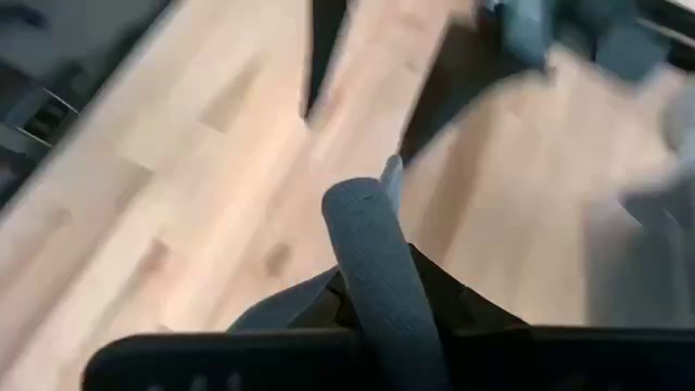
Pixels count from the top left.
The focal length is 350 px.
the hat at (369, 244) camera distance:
64 mm
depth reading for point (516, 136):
409 mm
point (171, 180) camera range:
359 mm
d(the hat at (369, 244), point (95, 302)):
366 mm
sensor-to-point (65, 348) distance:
309 mm
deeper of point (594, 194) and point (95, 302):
Point (594, 194)
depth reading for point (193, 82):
393 mm
